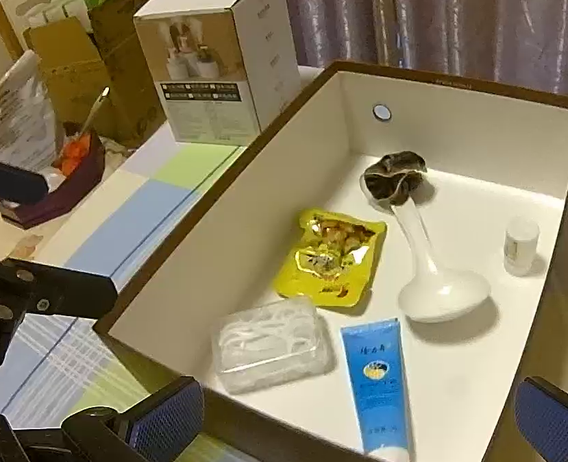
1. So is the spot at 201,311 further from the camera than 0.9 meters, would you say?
no
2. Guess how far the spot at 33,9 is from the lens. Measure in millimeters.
1275 millimeters
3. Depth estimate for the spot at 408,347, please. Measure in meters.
0.375 meters
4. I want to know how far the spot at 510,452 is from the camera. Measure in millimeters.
299 millimeters
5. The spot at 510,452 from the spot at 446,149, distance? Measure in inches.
11.7 inches
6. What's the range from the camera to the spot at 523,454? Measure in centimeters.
29.5 centimeters
